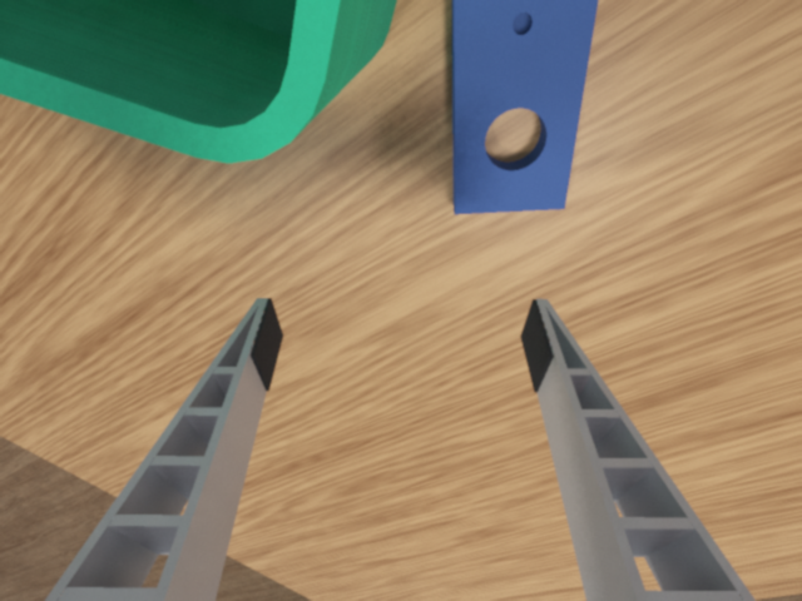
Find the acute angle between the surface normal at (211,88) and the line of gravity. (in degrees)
90

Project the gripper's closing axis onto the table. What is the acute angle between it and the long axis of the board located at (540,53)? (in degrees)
85

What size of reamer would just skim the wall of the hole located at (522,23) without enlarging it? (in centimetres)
0.7

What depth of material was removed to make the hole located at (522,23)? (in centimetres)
0.4

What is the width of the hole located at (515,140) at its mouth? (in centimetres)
2.4

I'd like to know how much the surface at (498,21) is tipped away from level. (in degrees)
0

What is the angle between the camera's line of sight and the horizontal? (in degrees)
54

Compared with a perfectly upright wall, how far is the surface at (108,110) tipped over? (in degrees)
90

